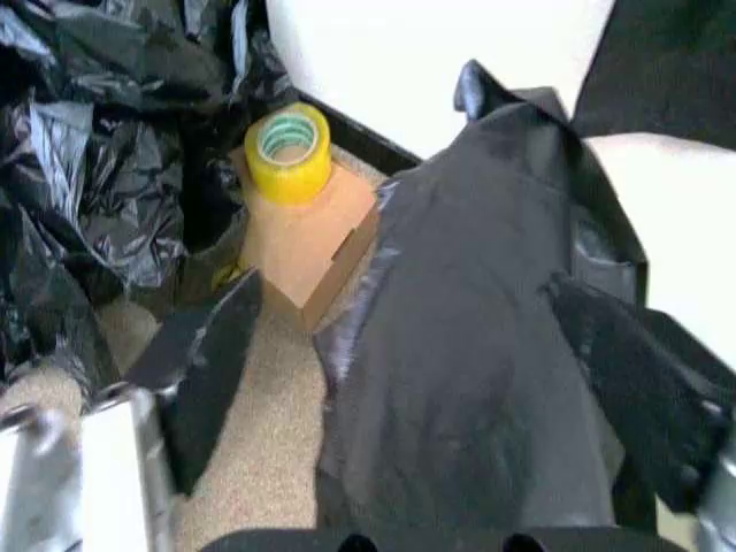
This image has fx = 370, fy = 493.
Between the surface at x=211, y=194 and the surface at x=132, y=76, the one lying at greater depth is the surface at x=211, y=194.
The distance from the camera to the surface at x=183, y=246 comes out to 14.3 inches.
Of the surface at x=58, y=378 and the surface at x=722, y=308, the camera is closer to the surface at x=722, y=308.
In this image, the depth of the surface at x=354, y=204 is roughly 21.1 inches.
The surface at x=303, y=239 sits 20.0 inches from the camera.
